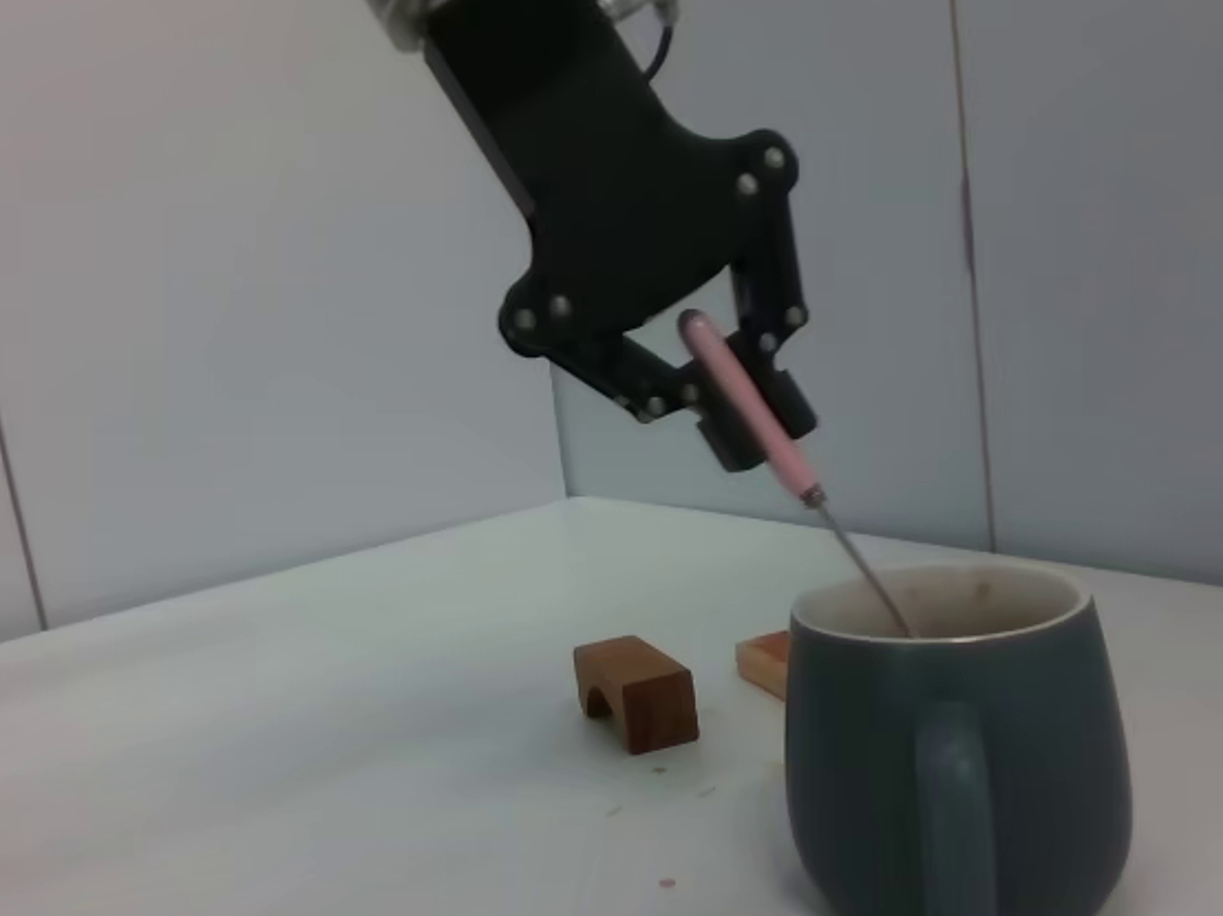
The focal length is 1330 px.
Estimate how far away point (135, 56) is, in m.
0.866
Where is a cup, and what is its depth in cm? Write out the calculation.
Location: (961, 764)
Opposite edges: (788, 779), (1124, 746)
Size in the image = √((1124 - 788)² + (779 - 746)²) = 338 px
True size ≈ 8.6 cm
Depth = focal length · true size / size in the image = 1330 · 8.6 / 338 = 33.8 cm
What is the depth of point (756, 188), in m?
0.369
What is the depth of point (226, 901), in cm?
44.7
